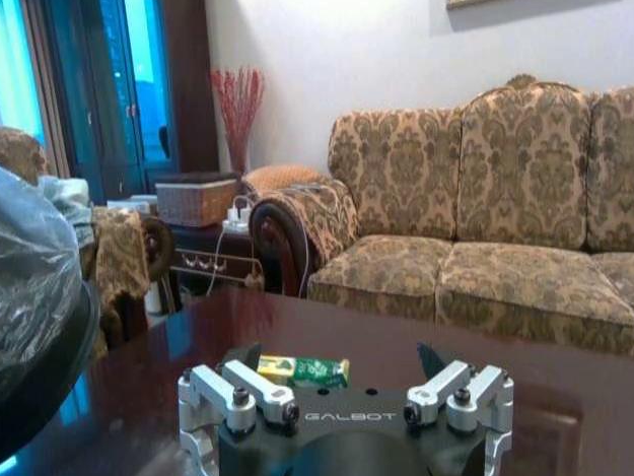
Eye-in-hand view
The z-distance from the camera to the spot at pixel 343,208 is 71.9 inches.
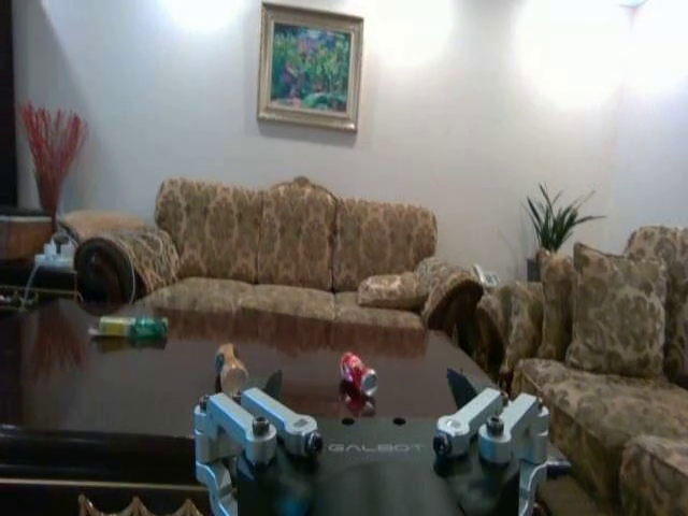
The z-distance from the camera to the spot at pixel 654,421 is 45.3 inches.
